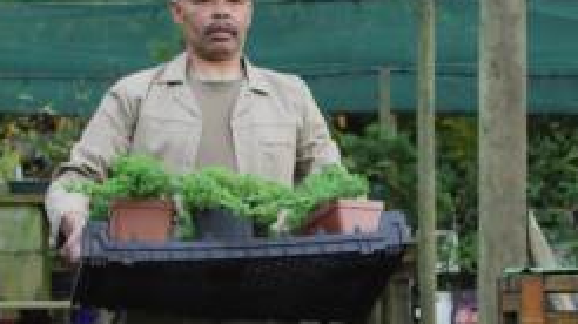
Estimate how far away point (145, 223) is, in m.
4.520
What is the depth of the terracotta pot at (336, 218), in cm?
452.3
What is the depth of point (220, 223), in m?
4.531
